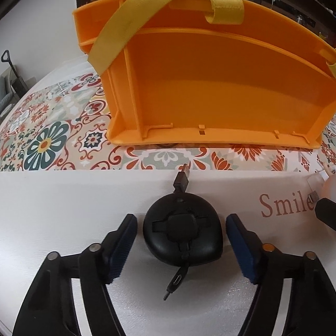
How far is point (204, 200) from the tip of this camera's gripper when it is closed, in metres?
0.028

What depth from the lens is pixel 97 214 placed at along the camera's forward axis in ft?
0.426

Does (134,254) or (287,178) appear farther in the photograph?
(287,178)

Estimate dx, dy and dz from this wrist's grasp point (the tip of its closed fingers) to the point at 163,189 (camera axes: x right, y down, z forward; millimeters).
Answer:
(-15, -22, 14)

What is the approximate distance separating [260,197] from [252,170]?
1.22 inches

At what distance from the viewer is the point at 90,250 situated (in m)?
0.070

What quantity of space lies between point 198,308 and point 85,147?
0.202 m

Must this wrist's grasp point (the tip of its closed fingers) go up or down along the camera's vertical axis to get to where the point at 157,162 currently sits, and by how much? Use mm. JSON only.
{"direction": "up", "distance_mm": 47}

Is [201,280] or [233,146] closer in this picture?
[201,280]

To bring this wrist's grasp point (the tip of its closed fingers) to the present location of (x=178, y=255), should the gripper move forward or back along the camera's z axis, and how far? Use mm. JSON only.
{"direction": "back", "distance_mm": 39}

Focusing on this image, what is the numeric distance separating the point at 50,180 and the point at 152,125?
0.444ft

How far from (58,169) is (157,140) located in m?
0.125

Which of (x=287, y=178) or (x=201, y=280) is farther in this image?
(x=287, y=178)

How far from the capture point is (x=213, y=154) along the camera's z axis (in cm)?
16.2

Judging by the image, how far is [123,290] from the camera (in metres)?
0.094

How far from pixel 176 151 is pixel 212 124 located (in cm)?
4.7

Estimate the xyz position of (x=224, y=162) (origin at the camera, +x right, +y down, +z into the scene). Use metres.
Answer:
(0.058, -0.006, 0.156)

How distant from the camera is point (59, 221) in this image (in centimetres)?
12.4

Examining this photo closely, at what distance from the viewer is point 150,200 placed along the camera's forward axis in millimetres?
137

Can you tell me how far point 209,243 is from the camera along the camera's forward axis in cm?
9.3

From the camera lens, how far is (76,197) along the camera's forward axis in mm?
139

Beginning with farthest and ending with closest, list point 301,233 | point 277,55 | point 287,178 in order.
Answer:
point 287,178, point 301,233, point 277,55

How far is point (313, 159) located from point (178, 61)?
0.222 m

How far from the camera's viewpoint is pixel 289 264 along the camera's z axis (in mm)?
53

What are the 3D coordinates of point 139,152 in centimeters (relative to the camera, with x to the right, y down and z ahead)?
(-3.0, -1.6, 16.6)

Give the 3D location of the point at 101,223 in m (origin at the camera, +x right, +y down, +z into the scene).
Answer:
(-0.059, 0.048, 0.125)

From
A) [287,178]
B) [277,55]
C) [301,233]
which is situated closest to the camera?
[277,55]
